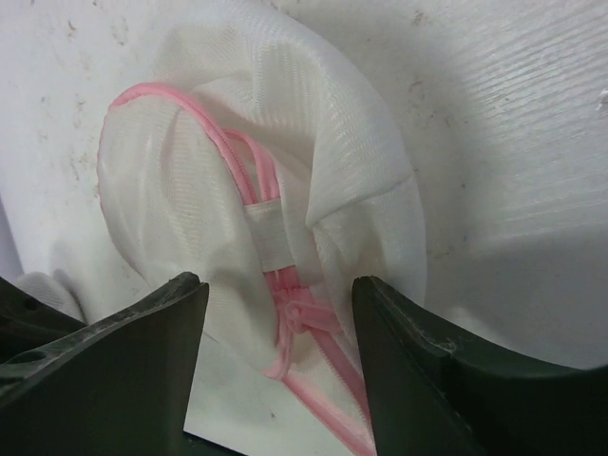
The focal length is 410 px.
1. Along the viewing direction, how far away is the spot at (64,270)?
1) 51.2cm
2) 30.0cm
1)
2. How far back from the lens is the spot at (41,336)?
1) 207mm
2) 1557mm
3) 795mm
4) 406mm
1)
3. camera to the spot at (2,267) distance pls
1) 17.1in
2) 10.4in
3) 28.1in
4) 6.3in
3)
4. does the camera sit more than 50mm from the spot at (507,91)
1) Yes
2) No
1)
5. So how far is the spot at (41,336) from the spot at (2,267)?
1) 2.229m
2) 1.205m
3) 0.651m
3)
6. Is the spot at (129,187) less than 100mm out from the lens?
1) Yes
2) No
2)
